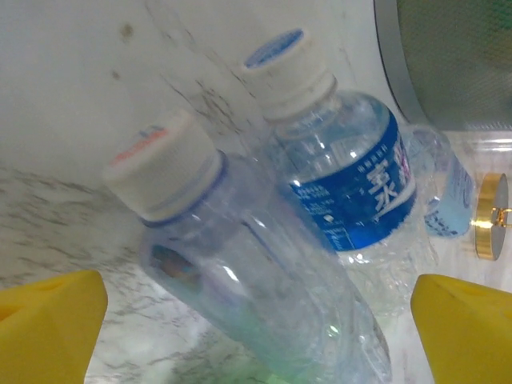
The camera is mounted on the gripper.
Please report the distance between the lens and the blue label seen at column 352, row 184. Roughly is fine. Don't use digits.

Five inches

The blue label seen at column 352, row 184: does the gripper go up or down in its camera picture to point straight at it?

Up

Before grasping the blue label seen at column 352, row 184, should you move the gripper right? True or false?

True

